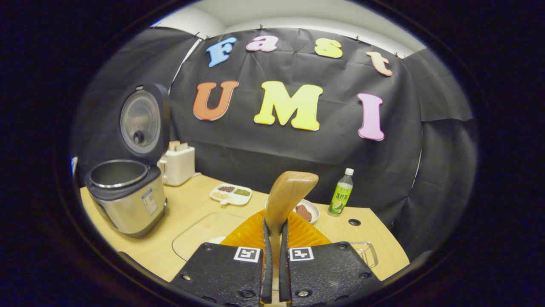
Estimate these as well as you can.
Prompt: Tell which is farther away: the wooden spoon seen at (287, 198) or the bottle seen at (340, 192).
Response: the bottle

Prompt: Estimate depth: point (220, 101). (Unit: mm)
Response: about 742 millimeters

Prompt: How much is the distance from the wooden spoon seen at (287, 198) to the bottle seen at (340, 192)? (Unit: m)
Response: about 0.442 meters

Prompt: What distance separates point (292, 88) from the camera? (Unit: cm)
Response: about 68.8 centimeters

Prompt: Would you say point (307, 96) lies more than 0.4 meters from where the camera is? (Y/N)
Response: Y

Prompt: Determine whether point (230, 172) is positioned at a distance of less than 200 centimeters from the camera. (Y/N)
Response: Y

